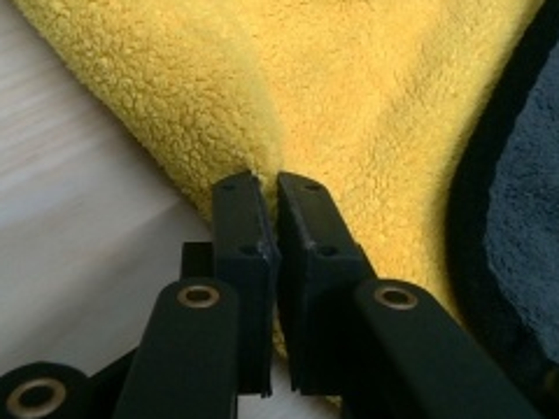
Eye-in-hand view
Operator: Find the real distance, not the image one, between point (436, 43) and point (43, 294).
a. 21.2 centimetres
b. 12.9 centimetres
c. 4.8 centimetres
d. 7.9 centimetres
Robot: b
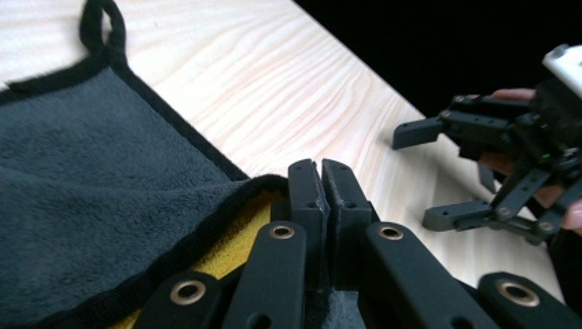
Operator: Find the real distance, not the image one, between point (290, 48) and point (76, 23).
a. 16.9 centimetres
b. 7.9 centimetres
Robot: a
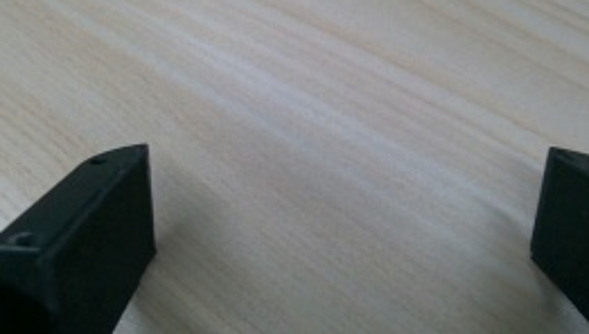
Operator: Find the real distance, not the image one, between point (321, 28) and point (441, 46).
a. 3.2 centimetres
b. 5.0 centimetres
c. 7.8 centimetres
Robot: a
